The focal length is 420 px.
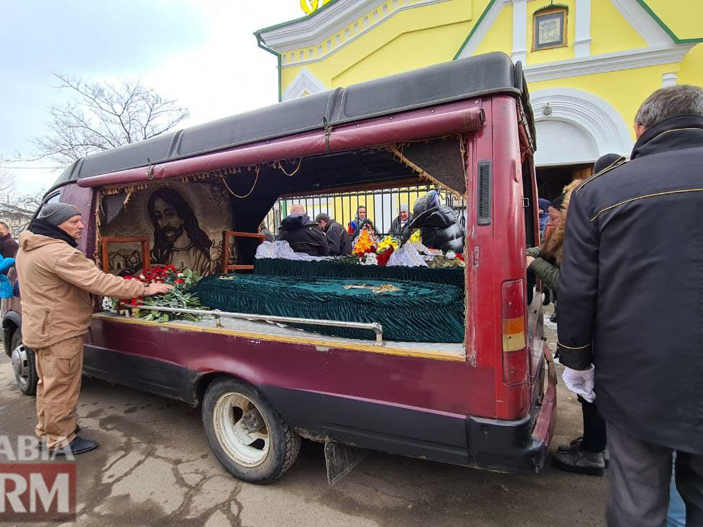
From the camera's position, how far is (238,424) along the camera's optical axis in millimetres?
3100

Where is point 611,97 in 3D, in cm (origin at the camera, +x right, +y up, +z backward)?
(497, 319, -844)

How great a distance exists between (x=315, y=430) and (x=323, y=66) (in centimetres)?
1033

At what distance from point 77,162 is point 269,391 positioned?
10.6ft

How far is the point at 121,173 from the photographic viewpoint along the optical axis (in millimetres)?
3398

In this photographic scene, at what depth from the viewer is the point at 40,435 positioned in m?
3.32

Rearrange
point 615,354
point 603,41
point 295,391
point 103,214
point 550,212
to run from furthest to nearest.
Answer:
point 603,41
point 103,214
point 550,212
point 295,391
point 615,354

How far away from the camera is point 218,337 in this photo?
294 centimetres

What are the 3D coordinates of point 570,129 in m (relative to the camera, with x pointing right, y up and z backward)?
(4.43, 2.72, -8.89)

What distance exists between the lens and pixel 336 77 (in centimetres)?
1079

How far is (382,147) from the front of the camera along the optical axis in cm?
253

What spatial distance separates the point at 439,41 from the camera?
9.77 metres

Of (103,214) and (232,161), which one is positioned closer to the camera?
(232,161)

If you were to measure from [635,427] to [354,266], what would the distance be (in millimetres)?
3275

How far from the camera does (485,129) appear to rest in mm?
2149

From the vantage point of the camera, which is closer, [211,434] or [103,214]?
[211,434]

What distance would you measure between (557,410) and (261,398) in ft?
9.59

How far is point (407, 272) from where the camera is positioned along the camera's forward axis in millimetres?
4485

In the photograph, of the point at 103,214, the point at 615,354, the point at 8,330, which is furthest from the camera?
the point at 8,330

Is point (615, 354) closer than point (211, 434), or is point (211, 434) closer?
point (615, 354)

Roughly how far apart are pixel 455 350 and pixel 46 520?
2781 millimetres

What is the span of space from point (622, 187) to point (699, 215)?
26 cm

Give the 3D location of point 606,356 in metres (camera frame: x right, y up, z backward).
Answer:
(1.05, -0.39, -1.82)
